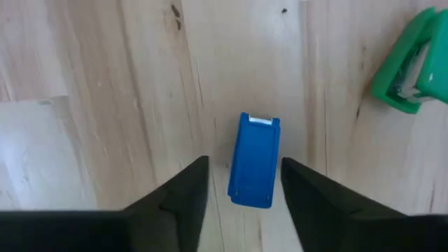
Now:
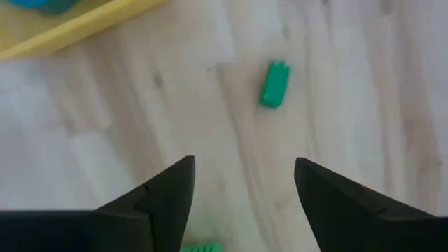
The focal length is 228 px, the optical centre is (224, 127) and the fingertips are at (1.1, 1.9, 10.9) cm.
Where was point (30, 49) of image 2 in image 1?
out of view
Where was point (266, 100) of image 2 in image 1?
[426, 88]
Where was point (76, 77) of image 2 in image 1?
out of view
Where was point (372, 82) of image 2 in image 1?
out of view
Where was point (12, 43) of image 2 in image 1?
out of view
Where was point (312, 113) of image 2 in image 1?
out of view
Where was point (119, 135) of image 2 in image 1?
[87, 114]
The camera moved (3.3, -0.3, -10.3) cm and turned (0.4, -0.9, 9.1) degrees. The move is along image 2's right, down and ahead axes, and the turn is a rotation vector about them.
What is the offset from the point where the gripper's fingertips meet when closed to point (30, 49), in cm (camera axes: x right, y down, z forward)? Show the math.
Match in image 1: out of view, so can't triangulate
Depth ≈ 14.7 cm
Right of the camera = (x - centre x) × depth / focal length = (30 - 224) × 14.7 / 228 = -12.5 cm
Down from the camera = (y - centre y) × depth / focal length = (49 - 127) × 14.7 / 228 = -5.0 cm
Offset = (right, down, depth) - fingertips = (-12.5, -5.0, 14.7) - (1.1, 1.9, 10.9) = (-13.6, -6.9, 3.8) cm
Would closing now pinch that exact spot? no
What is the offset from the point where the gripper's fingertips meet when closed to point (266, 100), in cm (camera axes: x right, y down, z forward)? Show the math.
Match in image 1: (426, 88)
Lens distortion: small
With the camera's turn undone = (426, 88) rotated by (-0.4, 0.9, -9.1) degrees = (423, 57)
Shift in x = 423 - 266 = 157 px
Pixels from centre = 423 - 224 = 199 px
Depth = (focal length × move right - pixels from centre × move ahead) / shift = (228 × 3.3 - 199 × (-10.3)) / 157 = (752.4 - (-2049.7)) / 157 = 2802.1 / 157 = 17.8 cm
Right of the camera = (x - centre x) × depth / focal length = (266 - 224) × 17.8 / 228 = 3.3 cm
Down from the camera = (y - centre y) × depth / focal length = (100 - 127) × 17.8 / 228 = -2.1 cm
Offset = (right, down, depth) - fingertips = (3.3, -2.1, 17.8) - (1.1, 1.9, 10.9) = (2.2, -4.0, 6.9) cm
Would closing now pinch that exact spot? no
